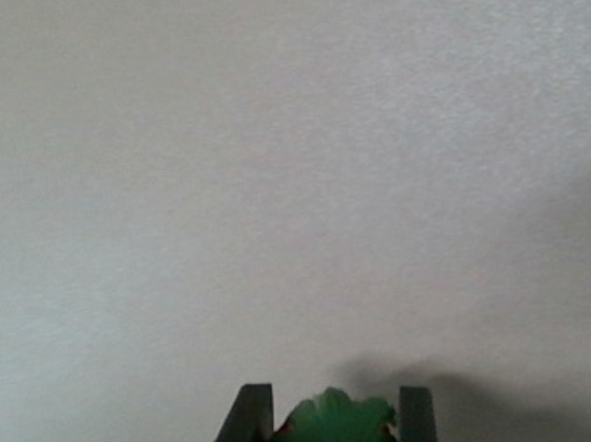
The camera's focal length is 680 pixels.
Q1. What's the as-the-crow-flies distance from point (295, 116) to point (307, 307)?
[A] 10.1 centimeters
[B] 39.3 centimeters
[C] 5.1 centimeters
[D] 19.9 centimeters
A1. C

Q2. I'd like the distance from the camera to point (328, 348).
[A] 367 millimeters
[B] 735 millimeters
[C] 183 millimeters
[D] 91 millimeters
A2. C

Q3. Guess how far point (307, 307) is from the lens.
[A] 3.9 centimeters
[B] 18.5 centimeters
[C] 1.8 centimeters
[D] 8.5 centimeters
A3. B

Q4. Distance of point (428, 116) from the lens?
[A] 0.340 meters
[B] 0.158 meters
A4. B

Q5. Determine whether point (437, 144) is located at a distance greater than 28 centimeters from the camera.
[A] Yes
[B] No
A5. B

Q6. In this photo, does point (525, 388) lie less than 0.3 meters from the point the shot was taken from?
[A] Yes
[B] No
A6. A

